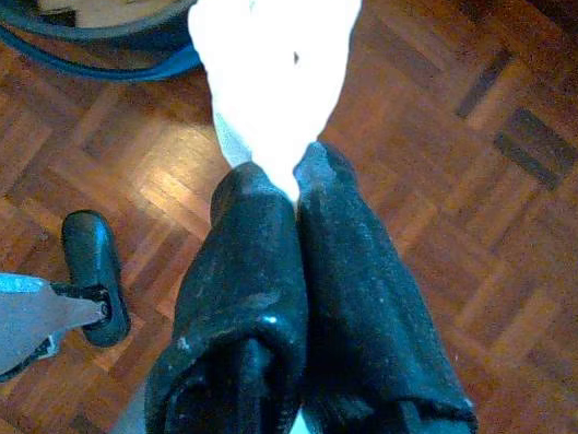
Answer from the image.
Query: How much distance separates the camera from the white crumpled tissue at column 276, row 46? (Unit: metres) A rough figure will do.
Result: About 0.09 metres
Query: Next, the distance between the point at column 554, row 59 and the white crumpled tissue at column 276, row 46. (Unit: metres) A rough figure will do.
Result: About 0.67 metres
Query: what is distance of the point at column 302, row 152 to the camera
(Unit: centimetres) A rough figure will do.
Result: About 9 centimetres
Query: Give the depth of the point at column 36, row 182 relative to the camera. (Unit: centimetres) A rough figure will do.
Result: About 63 centimetres
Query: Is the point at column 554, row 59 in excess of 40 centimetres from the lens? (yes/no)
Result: Yes
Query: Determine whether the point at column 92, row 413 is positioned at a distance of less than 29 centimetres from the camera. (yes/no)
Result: No
